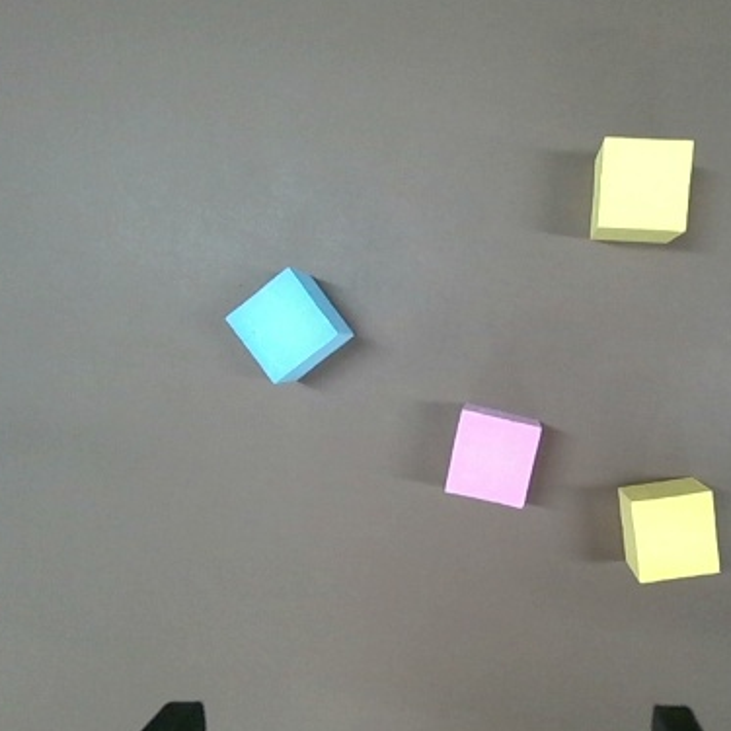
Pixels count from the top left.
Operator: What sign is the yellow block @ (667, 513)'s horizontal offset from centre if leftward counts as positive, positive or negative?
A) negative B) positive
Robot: A) negative
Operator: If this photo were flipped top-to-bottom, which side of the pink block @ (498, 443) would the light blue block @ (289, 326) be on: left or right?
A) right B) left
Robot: B) left
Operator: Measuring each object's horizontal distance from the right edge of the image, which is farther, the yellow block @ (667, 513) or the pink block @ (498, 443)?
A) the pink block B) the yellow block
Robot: A) the pink block
